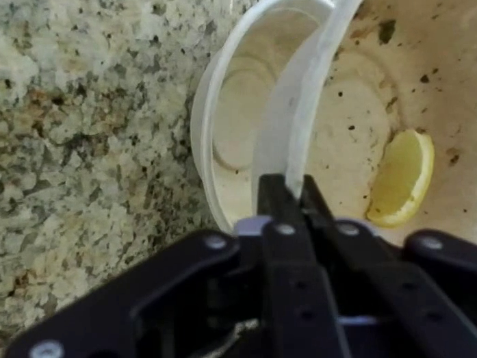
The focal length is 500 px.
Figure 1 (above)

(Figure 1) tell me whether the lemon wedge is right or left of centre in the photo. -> right
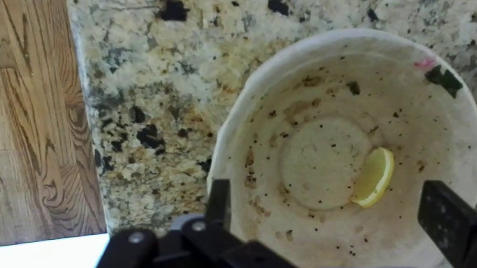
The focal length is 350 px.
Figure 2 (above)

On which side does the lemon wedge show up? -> right
